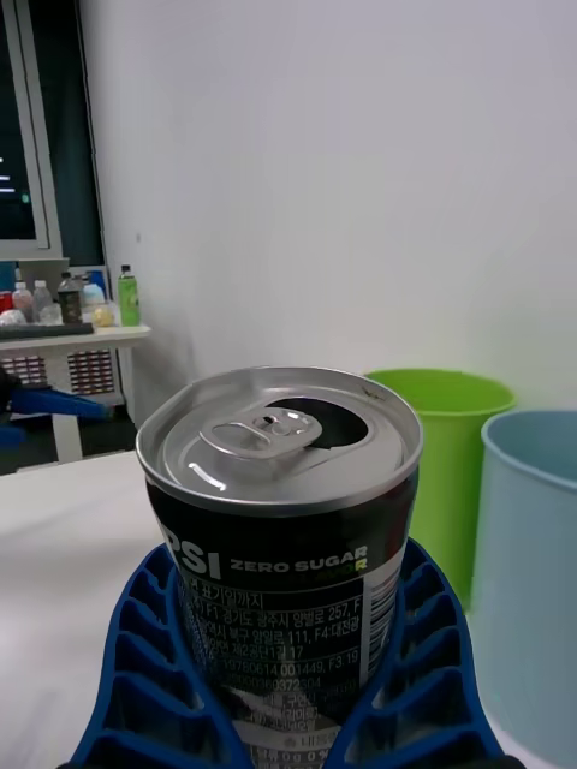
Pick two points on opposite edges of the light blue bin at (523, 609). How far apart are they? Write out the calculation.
Real size ~ 25.4 cm
Edges: (523, 412), (523, 745)
Size in the image = 745 - 412 = 333 px
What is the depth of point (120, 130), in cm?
227.3
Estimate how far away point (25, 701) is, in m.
0.390
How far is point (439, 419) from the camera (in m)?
0.410
